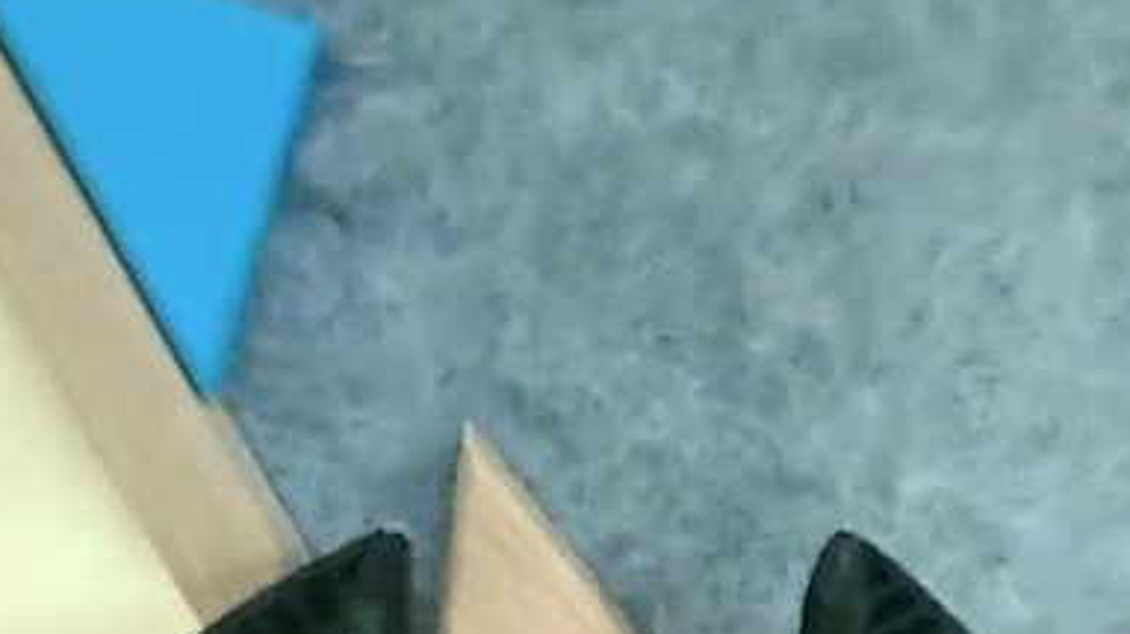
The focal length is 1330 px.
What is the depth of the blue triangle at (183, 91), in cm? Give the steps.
Actual span ~ 2.4 cm
Opposite edges: (69, 156), (308, 21)
Span in the image = sqrt((308 - 69)**2 + (156 - 21)**2) = 274 px
Distance from the camera = focal length * actual span / span in the image = 1330 * 2.4 / 274 = 11.6 cm
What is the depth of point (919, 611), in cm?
11.0
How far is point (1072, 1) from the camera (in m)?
0.128
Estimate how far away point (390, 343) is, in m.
0.130
